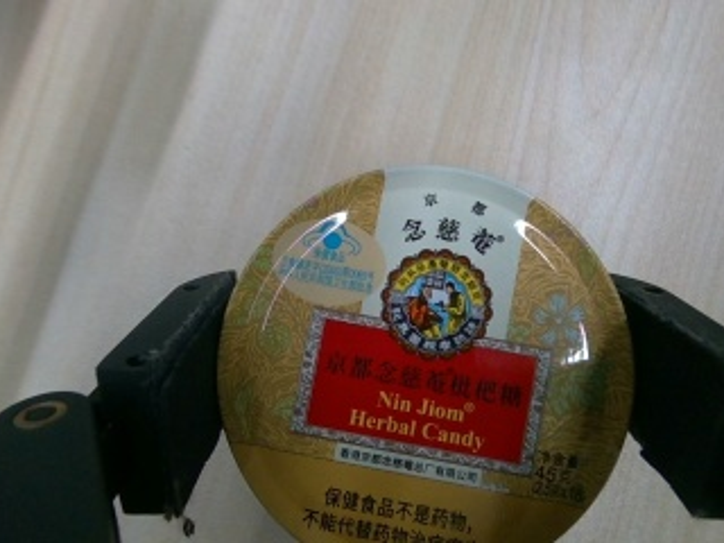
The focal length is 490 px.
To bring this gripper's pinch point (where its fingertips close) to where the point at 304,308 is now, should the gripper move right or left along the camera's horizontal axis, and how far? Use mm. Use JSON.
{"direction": "left", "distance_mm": 21}

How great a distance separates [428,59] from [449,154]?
0.03 meters

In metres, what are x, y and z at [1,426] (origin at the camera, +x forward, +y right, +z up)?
(0.062, -0.045, -0.019)

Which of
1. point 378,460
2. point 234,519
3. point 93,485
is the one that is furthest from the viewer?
point 234,519

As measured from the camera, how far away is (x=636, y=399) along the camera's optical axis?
0.08 m

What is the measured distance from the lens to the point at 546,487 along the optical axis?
0.07 metres

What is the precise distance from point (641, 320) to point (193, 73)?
120 millimetres

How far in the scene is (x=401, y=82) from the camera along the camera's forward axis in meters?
0.13

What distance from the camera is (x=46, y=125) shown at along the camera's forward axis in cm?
12.9

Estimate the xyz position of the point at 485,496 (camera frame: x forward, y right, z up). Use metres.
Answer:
(0.076, 0.019, -0.035)

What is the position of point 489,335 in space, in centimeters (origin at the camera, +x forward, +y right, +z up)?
(7.7, 2.0, -1.0)

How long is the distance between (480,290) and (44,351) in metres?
0.11

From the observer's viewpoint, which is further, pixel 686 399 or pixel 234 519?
pixel 234 519

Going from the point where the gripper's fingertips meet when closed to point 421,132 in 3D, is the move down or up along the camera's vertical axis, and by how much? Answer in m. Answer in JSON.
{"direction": "up", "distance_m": 0.044}

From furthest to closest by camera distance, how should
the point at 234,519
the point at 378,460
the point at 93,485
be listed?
the point at 234,519, the point at 378,460, the point at 93,485

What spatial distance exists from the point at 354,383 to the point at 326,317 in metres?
0.01

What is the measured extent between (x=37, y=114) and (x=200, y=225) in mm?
52

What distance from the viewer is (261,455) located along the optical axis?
7.9 centimetres

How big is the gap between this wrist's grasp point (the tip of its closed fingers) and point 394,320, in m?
0.04

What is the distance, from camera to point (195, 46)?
13.0cm

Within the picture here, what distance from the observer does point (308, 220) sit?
8.0 centimetres

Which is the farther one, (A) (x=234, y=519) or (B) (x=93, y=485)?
(A) (x=234, y=519)

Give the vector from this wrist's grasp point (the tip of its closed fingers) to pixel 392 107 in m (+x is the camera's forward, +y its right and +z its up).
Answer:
(0.016, -0.004, 0.051)

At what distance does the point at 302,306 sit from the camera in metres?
0.08

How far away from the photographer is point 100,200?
12.7cm

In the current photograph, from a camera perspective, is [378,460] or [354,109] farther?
[354,109]
